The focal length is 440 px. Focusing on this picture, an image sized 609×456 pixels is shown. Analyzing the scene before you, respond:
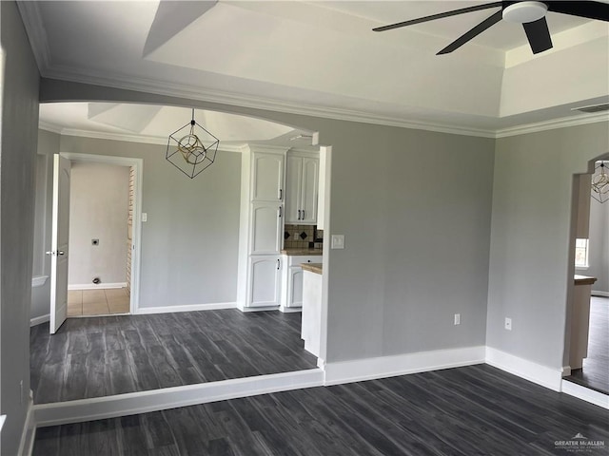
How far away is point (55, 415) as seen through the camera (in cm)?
302

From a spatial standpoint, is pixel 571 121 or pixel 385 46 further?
pixel 571 121

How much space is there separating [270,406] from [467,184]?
9.34 feet

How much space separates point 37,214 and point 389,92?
426 centimetres

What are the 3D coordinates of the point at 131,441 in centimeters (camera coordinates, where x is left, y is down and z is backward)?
(111, 137, -285)

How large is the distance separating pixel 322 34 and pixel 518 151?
2530mm

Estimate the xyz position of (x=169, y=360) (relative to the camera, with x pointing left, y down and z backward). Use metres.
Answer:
(1.24, 1.22, -4.07)

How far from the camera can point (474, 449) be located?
9.48 ft

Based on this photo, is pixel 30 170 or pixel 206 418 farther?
pixel 206 418

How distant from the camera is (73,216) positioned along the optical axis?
7.52 meters

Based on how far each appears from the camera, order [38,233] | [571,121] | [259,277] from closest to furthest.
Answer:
1. [571,121]
2. [38,233]
3. [259,277]

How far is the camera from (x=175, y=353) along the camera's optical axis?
14.0 ft

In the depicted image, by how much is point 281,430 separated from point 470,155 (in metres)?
3.17

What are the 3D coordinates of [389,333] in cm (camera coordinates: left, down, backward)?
(-80, 100, -418)

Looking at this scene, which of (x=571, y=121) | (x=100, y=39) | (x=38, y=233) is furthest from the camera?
(x=38, y=233)

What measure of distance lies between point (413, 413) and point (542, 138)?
2745 mm

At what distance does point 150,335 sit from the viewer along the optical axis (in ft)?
15.9

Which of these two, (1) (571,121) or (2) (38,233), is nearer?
(1) (571,121)

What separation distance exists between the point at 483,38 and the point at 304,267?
101 inches

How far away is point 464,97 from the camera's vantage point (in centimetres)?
374

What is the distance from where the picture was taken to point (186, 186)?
602 centimetres

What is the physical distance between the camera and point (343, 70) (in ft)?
10.6

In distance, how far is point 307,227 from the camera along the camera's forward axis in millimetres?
6859
